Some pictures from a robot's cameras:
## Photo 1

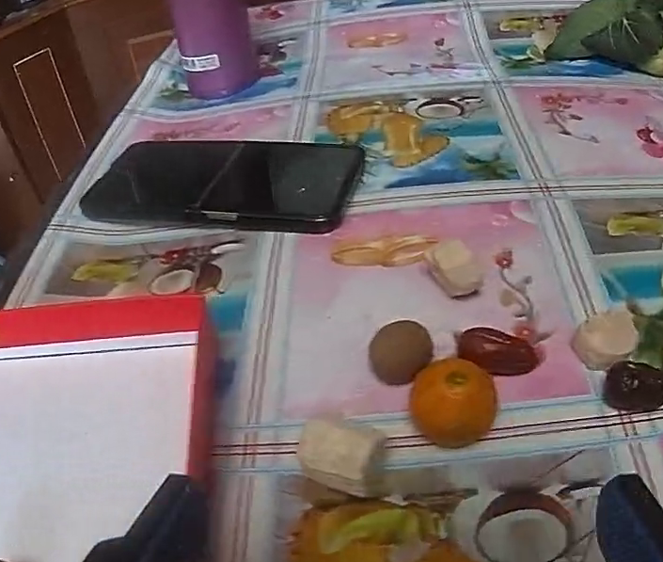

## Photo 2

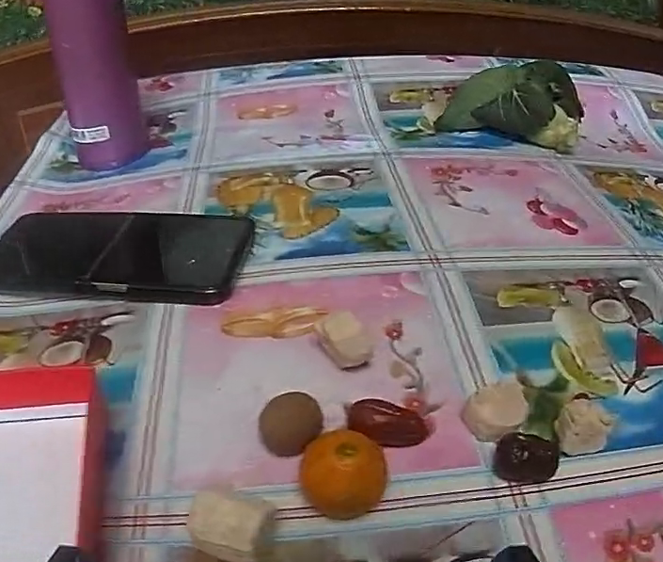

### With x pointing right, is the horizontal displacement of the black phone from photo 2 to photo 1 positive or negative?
Positive

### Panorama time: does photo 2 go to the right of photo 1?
Yes

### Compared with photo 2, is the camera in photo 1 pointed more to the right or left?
Left

